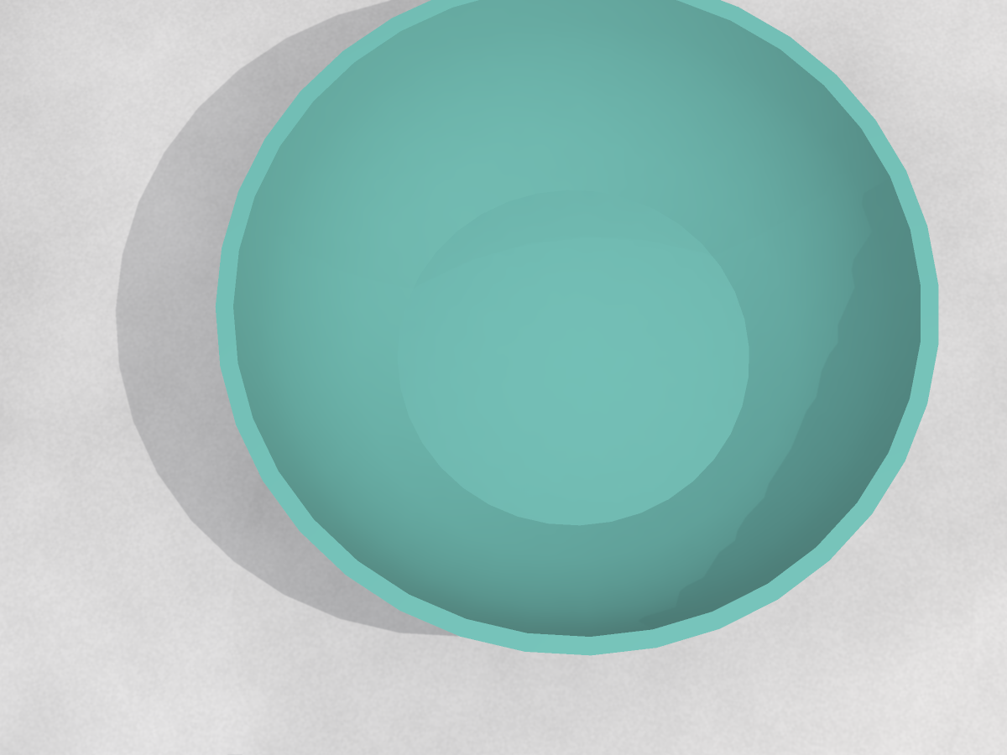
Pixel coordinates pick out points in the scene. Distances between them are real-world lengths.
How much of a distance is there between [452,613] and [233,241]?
74 millimetres

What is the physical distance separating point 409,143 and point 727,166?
0.191 feet

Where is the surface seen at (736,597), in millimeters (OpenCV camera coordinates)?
(37, 35, 335)

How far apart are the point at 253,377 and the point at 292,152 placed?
4.1 cm

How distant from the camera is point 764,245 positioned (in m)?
0.379

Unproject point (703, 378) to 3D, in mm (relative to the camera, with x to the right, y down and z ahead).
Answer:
(36, 0, 378)

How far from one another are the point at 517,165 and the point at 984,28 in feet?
0.314

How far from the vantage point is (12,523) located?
0.376 meters

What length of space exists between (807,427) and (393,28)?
0.330 feet

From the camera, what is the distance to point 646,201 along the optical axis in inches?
15.26

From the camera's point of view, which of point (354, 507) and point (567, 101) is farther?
point (567, 101)

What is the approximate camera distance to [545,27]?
0.373 metres

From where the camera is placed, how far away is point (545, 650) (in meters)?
0.332

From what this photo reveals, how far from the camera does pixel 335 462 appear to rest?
0.359 meters

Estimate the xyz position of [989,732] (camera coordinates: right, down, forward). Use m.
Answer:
(0.085, 0.062, 0.363)

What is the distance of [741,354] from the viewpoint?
37.9 cm

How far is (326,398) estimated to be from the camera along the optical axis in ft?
1.202

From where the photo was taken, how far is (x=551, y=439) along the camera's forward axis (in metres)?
0.375

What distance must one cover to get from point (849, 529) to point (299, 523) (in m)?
0.089

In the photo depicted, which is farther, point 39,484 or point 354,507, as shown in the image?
point 39,484
